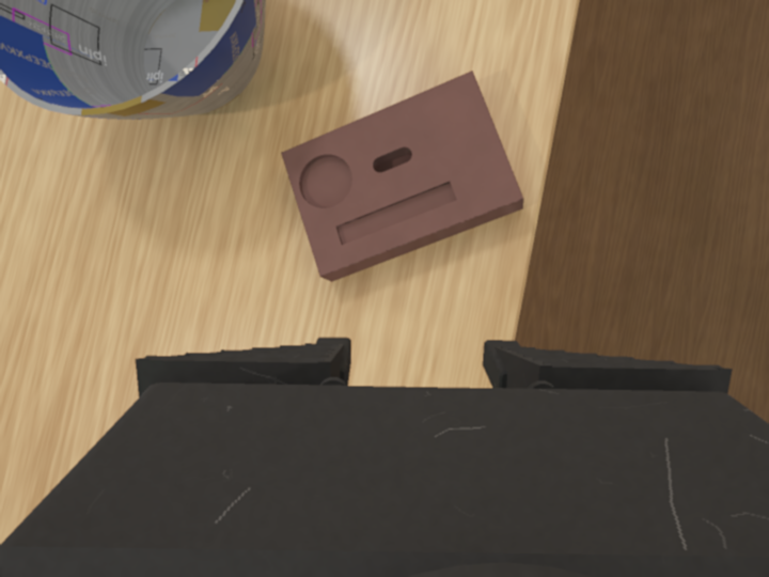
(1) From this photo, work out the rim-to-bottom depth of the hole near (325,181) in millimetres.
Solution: about 6 mm
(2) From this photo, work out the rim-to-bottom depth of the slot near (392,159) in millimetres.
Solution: about 15 mm
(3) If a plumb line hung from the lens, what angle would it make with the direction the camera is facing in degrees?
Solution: about 14 degrees
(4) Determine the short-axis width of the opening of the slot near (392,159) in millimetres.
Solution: about 11 mm
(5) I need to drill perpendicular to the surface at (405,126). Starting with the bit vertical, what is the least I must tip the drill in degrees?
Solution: about 0 degrees
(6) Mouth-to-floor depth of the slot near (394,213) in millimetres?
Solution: about 4 mm
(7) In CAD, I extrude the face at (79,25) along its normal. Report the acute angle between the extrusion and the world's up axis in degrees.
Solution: about 65 degrees
